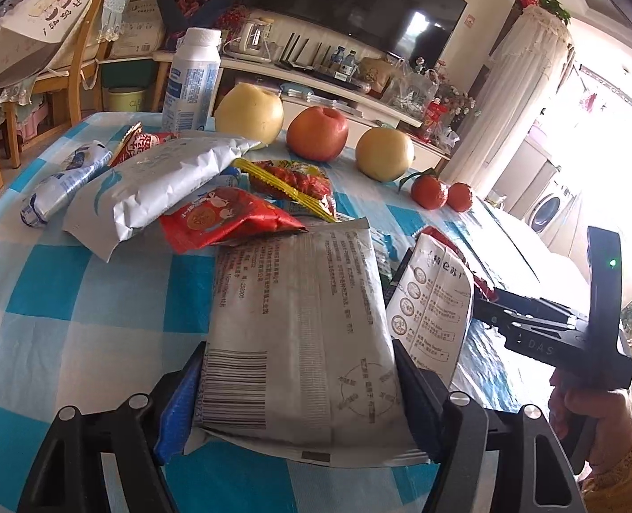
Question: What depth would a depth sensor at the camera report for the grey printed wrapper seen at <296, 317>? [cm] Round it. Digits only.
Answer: 11

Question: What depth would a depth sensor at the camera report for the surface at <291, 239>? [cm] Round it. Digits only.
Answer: 14

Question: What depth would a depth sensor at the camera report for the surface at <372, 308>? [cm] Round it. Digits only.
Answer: 11

